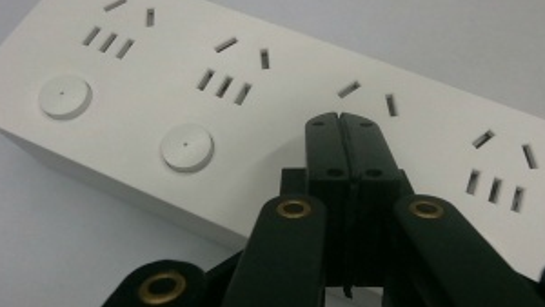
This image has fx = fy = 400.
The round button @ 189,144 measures 14 millimeters across.
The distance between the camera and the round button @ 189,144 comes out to 113 millimeters.
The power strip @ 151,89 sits 122 millimeters from the camera.
